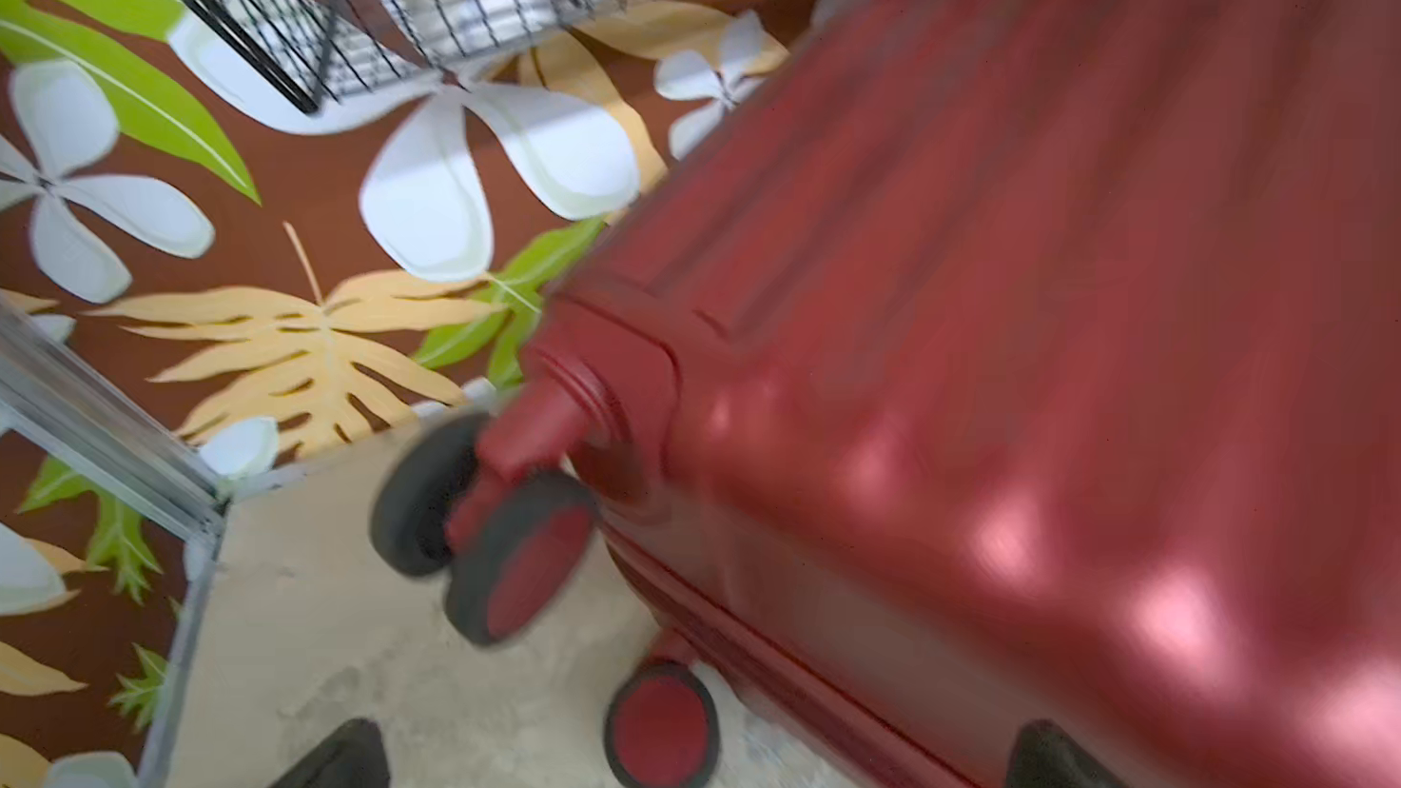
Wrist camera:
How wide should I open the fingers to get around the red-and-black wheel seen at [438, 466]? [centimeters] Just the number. 2.0
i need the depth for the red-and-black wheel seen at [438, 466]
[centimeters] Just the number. 18.2
